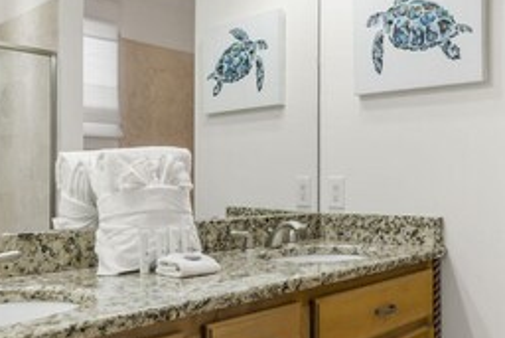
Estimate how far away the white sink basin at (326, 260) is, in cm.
187.5
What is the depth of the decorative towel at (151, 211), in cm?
156.2
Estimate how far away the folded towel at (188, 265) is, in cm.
145.0
